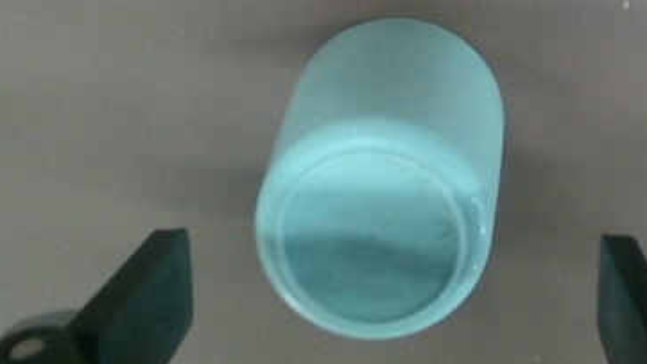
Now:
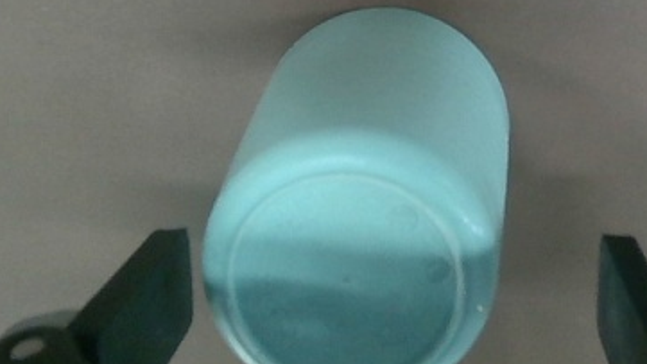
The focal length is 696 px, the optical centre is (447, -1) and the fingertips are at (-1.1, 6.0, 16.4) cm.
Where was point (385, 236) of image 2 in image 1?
[402, 202]
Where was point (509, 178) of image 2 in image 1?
[503, 161]
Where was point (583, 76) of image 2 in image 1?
[567, 76]
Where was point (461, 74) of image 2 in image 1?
[464, 74]
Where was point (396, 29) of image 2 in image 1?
[409, 36]
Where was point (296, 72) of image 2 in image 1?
[324, 72]
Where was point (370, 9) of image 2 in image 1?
[385, 19]
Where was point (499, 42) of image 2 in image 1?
[495, 47]
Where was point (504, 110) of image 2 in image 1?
[500, 104]
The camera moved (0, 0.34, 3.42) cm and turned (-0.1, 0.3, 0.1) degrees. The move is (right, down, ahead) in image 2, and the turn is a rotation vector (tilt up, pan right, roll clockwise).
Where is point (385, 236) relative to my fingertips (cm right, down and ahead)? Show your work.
In image 1: (402, 202)
Lens distortion: small
Without the rotation = (402, 202) rotated by (0.1, -0.3, -0.1) degrees = (399, 201)
Shift in y = 201 - 236 = -35 px
Pixels from centre = 201 - (-1) = 202 px
Depth = (focal length * move down - pixels from centre * move ahead) / shift = (696 * 0.34 - 202 * 3.42) / (-35) = (236.64 - 690.84) / (-35) = -454.2 / (-35) = 13.0 cm
Right of the camera = (x - centre x) * depth / focal length = (385 - 447) * 13.0 / 696 = -1.2 cm
Down from the camera = (y - centre y) * depth / focal length = (236 - (-1)) * 13.0 / 696 = 4.4 cm
From the fingertips = (right, down, depth) - fingertips = (-1.2, 4.4, 13.0) - (-1.1, 6.0, 16.4) = (-0.1, -1.6, -3.4) cm
Between the fingers? no
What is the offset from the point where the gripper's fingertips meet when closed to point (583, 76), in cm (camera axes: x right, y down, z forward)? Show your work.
In image 1: (567, 76)
Lens distortion: small
Without the rotation = (567, 76) rotated by (0.1, -0.3, -0.1) degrees = (563, 74)
Shift in x = 563 - 583 = -20 px
Pixels from centre = 563 - 447 = 116 px
Depth = (focal length * move right - pixels from centre * move ahead) / shift = (696 * 0 - 116 * 3.42) / (-20) = (0 - 396.72) / (-20) = -396.72 / (-20) = 19.8 cm
Right of the camera = (x - centre x) * depth / focal length = (583 - 447) * 19.8 / 696 = 3.9 cm
Down from the camera = (y - centre y) * depth / focal length = (76 - (-1)) * 19.8 / 696 = 2.2 cm
From the fingertips = (right, down, depth) - fingertips = (3.9, 2.2, 19.8) - (-1.1, 6.0, 16.4) = (5.0, -3.8, 3.4) cm
Between the fingers? no
